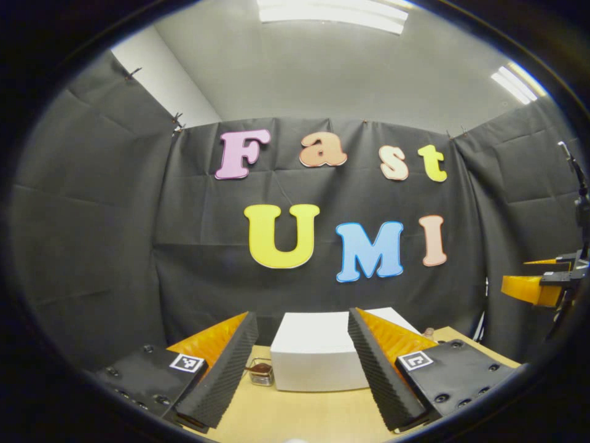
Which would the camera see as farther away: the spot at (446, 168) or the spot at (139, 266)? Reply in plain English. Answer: The spot at (446, 168) is the farther one.
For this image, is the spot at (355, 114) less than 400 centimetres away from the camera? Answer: Yes
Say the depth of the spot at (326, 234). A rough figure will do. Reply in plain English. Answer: Somewhere near 91 centimetres.
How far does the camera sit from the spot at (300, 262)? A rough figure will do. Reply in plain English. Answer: That's 87 centimetres.
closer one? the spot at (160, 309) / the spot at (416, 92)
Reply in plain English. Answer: It's the spot at (160, 309).
